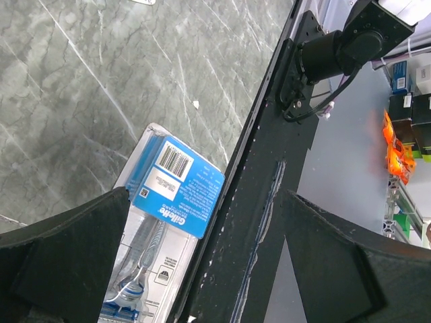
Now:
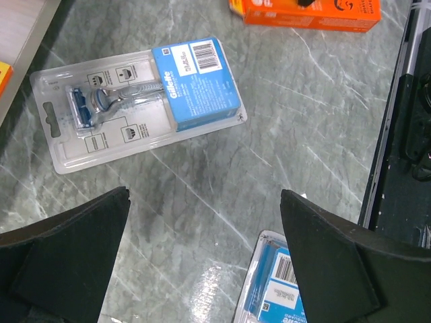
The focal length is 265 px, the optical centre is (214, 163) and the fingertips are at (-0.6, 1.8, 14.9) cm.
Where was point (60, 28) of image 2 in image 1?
out of view
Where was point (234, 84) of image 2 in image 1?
out of view
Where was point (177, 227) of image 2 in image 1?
[46, 85]
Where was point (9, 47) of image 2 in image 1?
out of view
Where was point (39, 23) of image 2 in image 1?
out of view
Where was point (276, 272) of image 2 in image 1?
[161, 159]
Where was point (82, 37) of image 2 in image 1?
out of view
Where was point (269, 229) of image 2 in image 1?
[158, 123]
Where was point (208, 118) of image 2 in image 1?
out of view
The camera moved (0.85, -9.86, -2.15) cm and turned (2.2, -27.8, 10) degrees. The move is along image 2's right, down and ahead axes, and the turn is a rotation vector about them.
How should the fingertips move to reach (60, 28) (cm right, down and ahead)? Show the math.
Same point in image 1: out of view, so can't triangulate
Depth by eye ~ 26.5 cm
Right of the camera ~ -15.7 cm
Down from the camera ~ -13.7 cm
Offset = (right, down, depth) - fingertips = (-15.7, -13.7, 26.5) - (-0.6, 1.8, 14.9) = (-15.1, -15.5, 11.6) cm
Would the fingertips close on that exact spot? no
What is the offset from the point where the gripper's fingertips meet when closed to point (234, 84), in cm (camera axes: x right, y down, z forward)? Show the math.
Same point in image 1: out of view, so can't triangulate
Depth by eye ~ 29.5 cm
Right of the camera = (x - centre x) * depth / focal length = (234 - 214) * 29.5 / 265 = 2.2 cm
Down from the camera = (y - centre y) * depth / focal length = (84 - 163) * 29.5 / 265 = -8.8 cm
Offset = (right, down, depth) - fingertips = (2.2, -8.8, 29.5) - (-0.6, 1.8, 14.9) = (2.8, -10.6, 14.6) cm
Would the fingertips close on that exact spot? no
